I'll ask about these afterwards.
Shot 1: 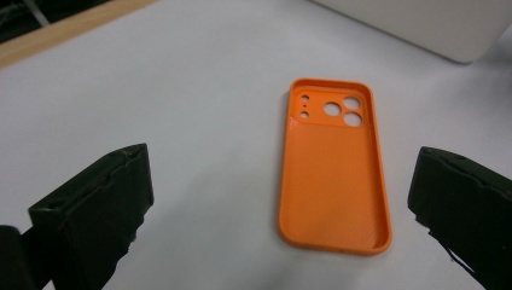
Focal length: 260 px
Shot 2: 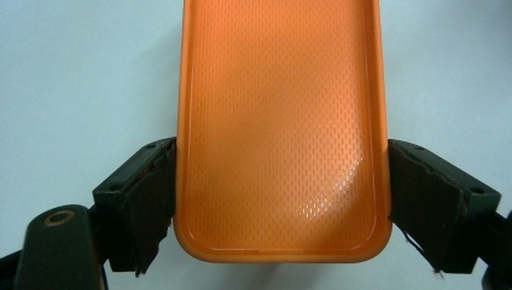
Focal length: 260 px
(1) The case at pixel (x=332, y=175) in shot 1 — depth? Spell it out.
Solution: Twenty-one centimetres
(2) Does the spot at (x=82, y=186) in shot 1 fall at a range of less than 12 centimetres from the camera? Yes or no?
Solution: Yes
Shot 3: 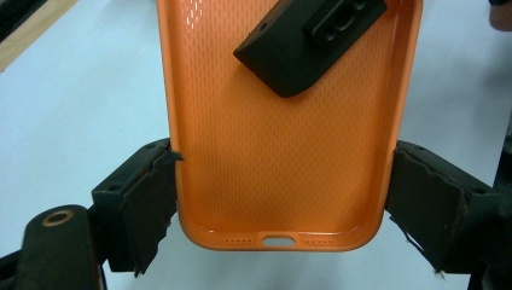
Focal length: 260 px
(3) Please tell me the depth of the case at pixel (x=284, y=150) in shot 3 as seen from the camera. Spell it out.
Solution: Nine centimetres
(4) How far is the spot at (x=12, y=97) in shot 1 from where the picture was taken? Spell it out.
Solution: Twenty-seven centimetres
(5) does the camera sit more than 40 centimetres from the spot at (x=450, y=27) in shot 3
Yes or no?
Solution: No
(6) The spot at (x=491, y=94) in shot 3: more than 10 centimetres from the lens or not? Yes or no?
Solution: Yes
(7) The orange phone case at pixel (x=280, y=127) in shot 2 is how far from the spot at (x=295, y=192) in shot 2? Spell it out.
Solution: Two centimetres
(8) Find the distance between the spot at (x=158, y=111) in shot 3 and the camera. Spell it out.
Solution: Twenty-five centimetres
